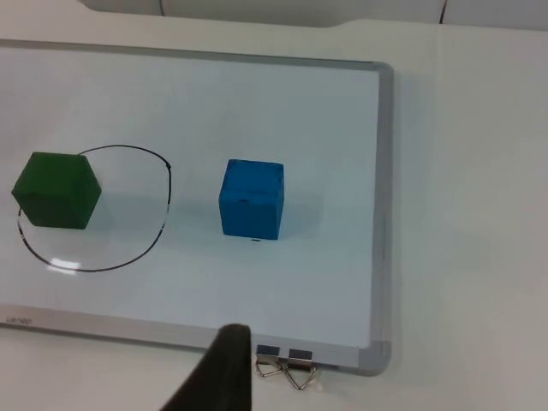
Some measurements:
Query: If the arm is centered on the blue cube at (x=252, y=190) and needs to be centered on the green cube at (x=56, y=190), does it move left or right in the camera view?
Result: left
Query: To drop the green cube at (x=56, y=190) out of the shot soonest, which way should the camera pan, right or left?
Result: right
